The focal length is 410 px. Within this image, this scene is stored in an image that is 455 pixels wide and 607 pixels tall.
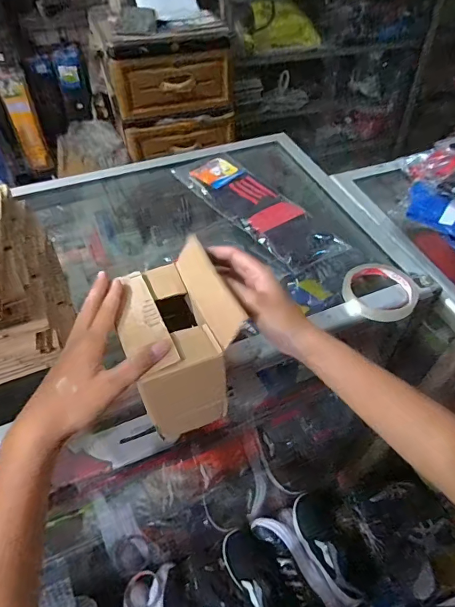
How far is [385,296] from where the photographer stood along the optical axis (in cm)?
51.9

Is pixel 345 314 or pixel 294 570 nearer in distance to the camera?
pixel 345 314

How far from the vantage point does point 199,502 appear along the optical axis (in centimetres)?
105.7

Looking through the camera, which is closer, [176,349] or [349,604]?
[176,349]

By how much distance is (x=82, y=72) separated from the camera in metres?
1.807

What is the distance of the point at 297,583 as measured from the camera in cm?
93.6

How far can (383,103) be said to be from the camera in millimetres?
2092

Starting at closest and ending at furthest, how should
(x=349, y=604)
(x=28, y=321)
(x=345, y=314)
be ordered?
(x=28, y=321), (x=345, y=314), (x=349, y=604)

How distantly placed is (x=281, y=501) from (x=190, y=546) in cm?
25.9

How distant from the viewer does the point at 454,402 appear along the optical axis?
50.70 inches

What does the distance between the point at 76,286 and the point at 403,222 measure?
1.794 meters

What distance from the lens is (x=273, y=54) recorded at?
180.9 centimetres

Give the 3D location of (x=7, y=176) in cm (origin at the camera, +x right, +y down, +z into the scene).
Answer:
(-89.0, -51.1, 178.3)

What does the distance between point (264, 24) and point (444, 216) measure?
4.979 ft

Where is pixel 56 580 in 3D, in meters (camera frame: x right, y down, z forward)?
(-0.323, 0.526, 0.774)

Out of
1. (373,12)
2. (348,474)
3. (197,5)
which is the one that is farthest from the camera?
(373,12)

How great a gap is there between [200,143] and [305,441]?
1.186 metres

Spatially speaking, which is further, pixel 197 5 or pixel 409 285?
pixel 197 5

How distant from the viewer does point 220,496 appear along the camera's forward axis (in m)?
1.067

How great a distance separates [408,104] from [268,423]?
72.29 inches

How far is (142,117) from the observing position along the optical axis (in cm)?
157.0

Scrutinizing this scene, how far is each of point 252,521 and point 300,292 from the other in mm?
731

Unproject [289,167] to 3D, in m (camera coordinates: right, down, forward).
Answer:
(0.113, -0.242, 0.753)
